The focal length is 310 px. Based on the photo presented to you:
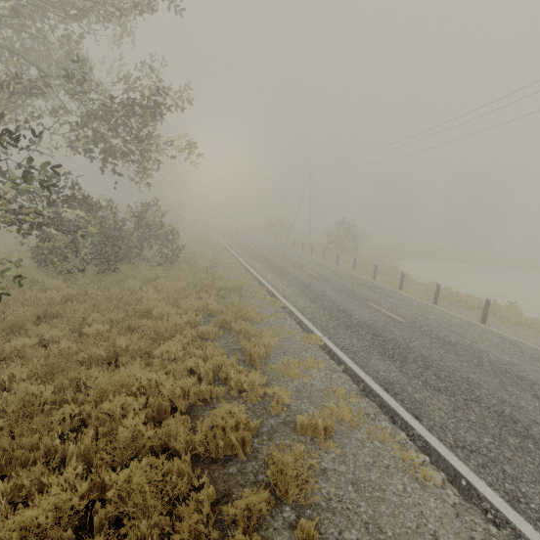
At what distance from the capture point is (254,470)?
4436mm

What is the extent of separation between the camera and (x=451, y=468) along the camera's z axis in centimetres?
481

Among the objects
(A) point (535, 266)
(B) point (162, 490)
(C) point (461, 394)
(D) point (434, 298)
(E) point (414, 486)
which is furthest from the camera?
(A) point (535, 266)

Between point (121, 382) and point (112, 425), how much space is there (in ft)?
3.24

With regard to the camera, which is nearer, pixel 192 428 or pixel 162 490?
pixel 162 490

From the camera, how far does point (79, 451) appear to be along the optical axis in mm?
4196

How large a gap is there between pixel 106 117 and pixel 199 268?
8.63 metres

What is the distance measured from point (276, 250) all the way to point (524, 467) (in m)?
24.3

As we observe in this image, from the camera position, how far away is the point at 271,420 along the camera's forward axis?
5.54 metres

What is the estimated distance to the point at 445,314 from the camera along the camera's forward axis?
43.5 feet

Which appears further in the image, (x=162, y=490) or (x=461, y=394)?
(x=461, y=394)

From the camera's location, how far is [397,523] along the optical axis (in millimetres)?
3931

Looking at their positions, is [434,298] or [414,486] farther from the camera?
[434,298]

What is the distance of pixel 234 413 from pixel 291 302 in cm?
759

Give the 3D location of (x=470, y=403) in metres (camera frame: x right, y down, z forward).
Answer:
(3.96, 2.66, 6.45)

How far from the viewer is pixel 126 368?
6.49 metres

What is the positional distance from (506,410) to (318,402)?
143 inches

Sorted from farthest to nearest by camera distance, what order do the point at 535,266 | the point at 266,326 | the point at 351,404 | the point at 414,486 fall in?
the point at 535,266 > the point at 266,326 > the point at 351,404 > the point at 414,486
